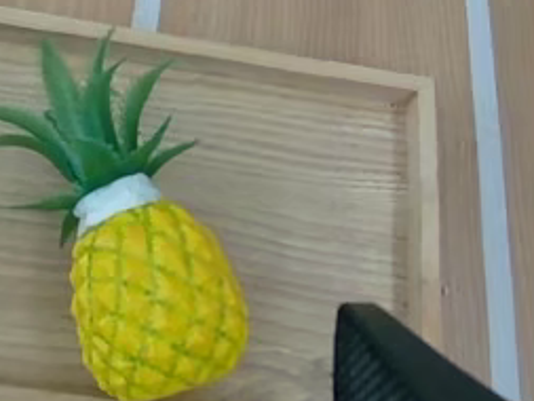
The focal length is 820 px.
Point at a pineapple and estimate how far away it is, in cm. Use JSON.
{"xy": [159, 307], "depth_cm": 26.3}
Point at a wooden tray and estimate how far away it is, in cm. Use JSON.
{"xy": [309, 172], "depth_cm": 35.5}
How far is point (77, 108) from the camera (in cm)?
29.7
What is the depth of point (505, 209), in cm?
36.9
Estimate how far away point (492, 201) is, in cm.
36.9
